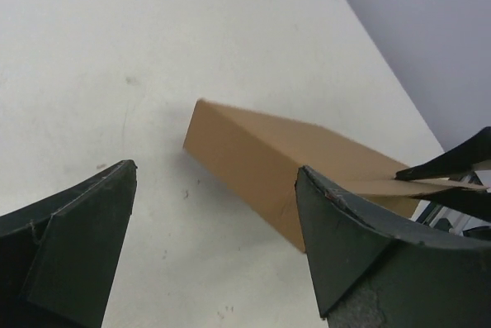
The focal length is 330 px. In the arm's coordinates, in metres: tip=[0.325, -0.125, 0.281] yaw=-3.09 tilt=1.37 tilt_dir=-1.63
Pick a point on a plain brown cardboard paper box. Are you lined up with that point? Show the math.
Plain brown cardboard paper box: at (255, 150)
Spot straight below the gripper: (113, 241)
Offset right in the image ≈ 0.088 m
Offset up in the image ≈ 0.067 m
Image right, in the arm's axes = (cos(yaw), sin(yaw)) = (cos(-3.09), sin(-3.09)) = (-0.999, -0.052)
Image up, in the arm's axes = (-sin(yaw), cos(yaw)) = (0.052, -0.999)
Move = offset right × image right + offset up × image up = 0.088 × (-0.999, -0.052) + 0.067 × (0.052, -0.999) = (-0.084, -0.072) m
Goal = tip + move = (0.325, -0.125) + (-0.084, -0.072) = (0.241, -0.197) m
Length of the move = √((-0.084)² + (-0.072)²) = 0.111 m
Lined up (within 0.02 m)? 0.111 ≥ 0.02, so no
